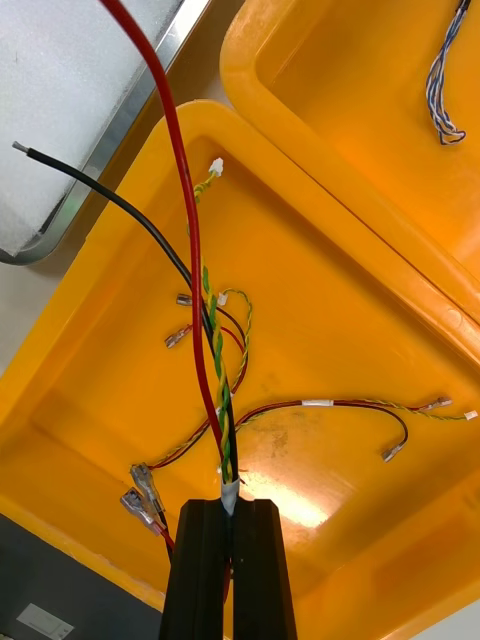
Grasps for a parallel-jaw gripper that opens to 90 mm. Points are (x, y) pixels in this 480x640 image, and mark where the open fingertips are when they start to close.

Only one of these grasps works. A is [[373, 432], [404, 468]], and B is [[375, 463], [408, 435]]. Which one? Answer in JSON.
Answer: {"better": "A", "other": "slips"}

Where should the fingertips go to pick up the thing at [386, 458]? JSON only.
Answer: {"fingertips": [[370, 430], [413, 467]]}

